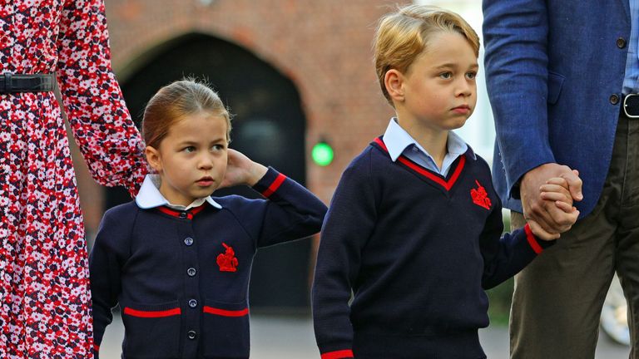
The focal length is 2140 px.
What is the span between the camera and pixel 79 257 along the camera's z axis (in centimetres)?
680

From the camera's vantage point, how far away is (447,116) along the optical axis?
6203mm

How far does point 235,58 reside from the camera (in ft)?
80.5

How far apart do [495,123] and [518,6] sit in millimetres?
397

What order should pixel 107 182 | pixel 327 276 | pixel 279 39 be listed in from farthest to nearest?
pixel 279 39 > pixel 107 182 > pixel 327 276

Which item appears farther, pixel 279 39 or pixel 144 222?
pixel 279 39

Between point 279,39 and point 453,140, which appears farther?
point 279,39

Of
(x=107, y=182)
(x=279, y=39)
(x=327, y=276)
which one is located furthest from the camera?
(x=279, y=39)

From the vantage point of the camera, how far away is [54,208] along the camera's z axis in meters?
6.74

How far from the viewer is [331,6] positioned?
22.5 metres

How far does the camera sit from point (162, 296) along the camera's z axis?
664 cm

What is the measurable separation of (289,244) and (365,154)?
18.0 meters

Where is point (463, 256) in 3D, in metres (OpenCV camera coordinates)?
(0.42, 0.22, 6.26)

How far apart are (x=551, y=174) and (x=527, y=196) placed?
0.13 m

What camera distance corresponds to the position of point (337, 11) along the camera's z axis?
22.5m

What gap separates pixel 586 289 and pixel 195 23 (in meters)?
17.1

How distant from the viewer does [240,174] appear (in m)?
7.16

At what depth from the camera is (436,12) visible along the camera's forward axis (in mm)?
6473

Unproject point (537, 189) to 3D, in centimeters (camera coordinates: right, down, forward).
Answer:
(65, 3, 633)

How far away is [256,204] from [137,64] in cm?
1758

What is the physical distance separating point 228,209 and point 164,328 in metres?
0.58

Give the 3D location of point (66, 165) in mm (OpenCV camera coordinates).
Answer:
(-810, -44, 6852)
